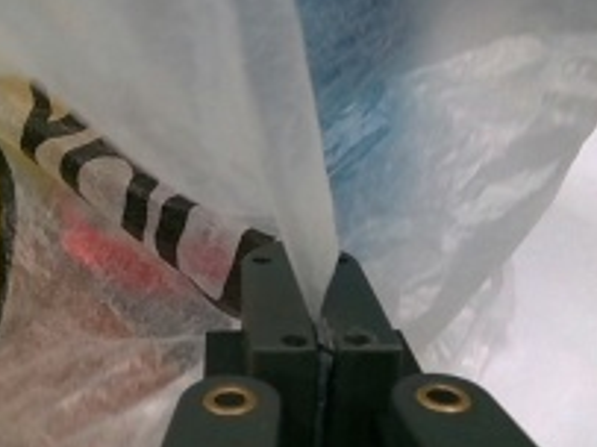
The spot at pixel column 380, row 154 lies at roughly 132 mm from the camera.
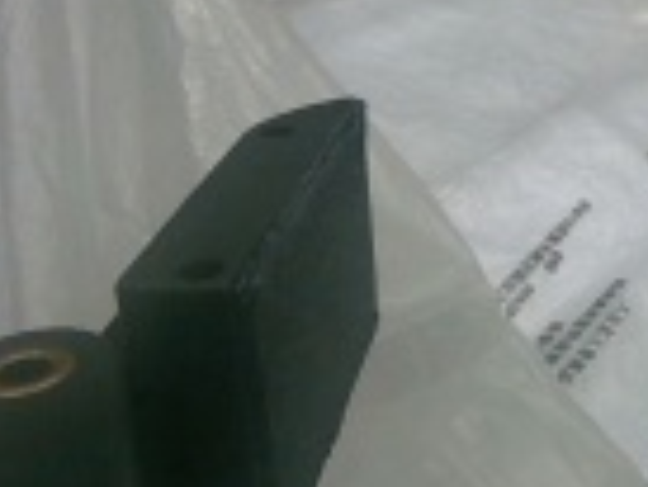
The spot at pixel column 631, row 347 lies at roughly 208 mm from the camera.
